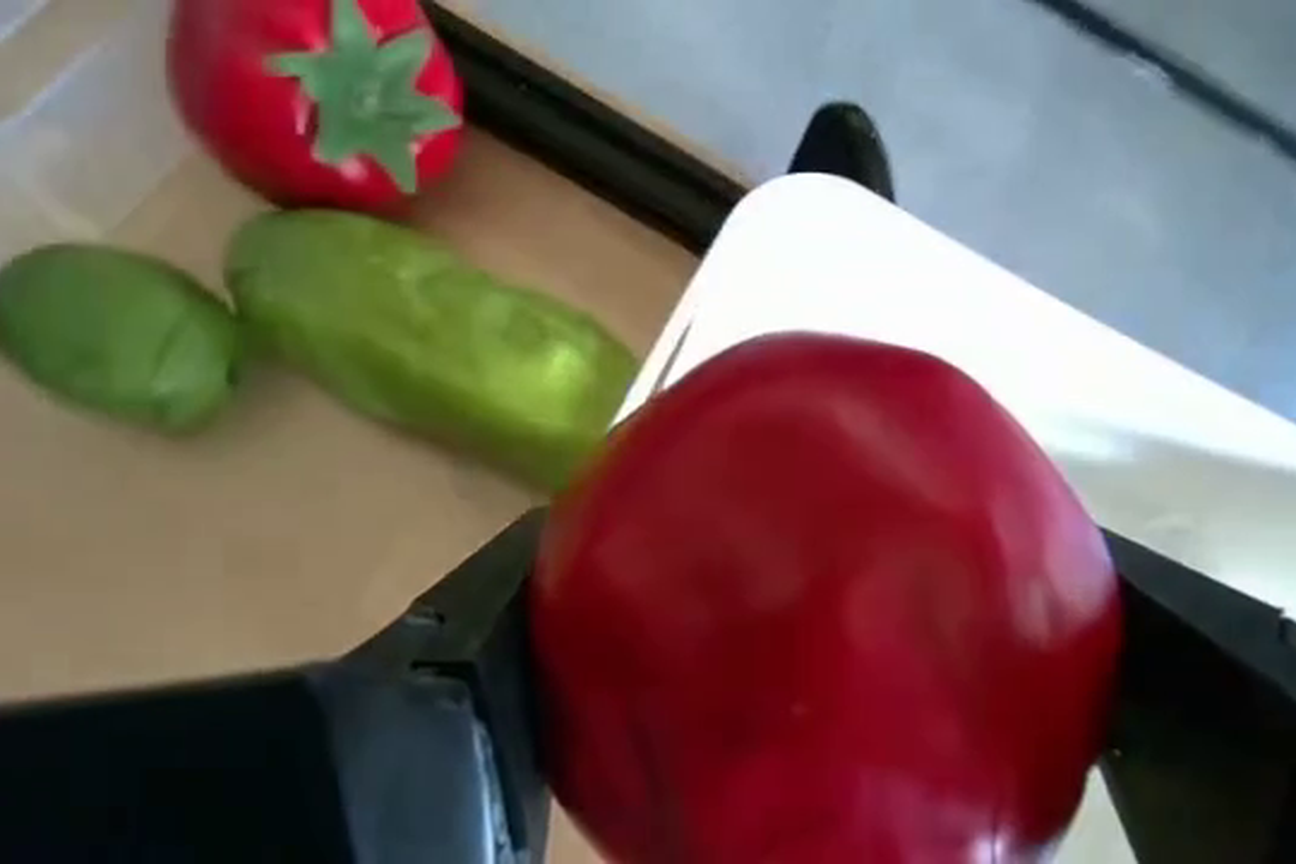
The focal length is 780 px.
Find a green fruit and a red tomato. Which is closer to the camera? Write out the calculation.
Green fruit: pixel (118, 334), depth ≈ 19.0 cm
Red tomato: pixel (826, 632), depth ≈ 6.8 cm
Depths: 6.8 < 19.0
Closer to the camera: red tomato
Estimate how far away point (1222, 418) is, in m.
0.211
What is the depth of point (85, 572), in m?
0.208
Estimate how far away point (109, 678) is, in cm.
20.3
